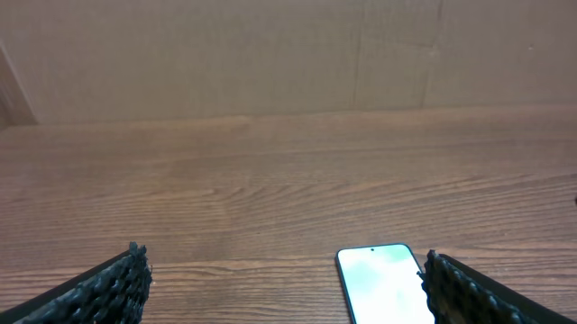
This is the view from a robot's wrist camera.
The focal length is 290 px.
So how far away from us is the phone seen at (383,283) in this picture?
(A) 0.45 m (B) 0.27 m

B

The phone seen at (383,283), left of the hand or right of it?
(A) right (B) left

A

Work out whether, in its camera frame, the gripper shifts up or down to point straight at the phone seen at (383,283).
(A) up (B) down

B

